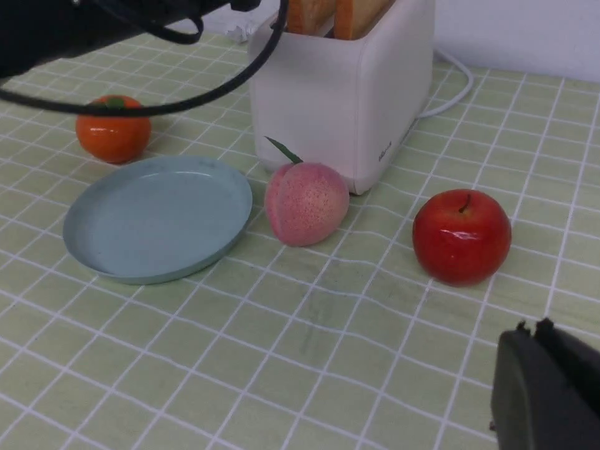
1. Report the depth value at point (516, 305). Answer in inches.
18.5in
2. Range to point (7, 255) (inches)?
22.5in
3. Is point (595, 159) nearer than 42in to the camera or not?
yep
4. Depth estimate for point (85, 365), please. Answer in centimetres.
46.0cm
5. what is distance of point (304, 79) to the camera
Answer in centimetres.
50.9cm
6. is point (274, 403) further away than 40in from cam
nope
